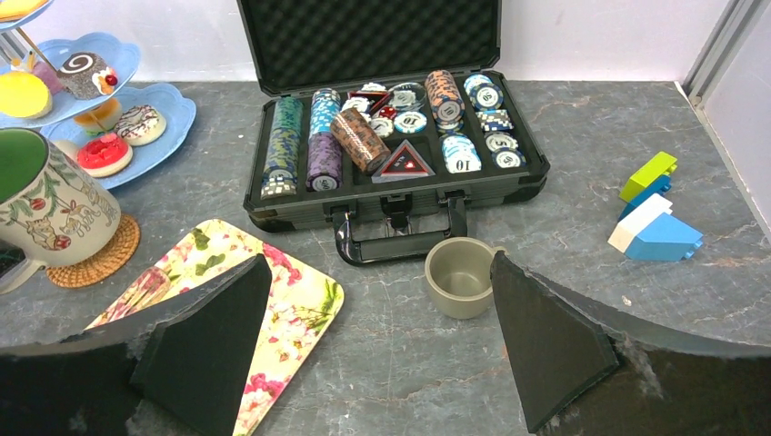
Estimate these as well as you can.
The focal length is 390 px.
- Suppose the robot wants the green-lined mug to leave its view as fast as possible. Should it rotate the camera left or right?
= right
- If I crop the image to keep only what lies right of the gripper, will the green-lined mug still be in the crop?
= no
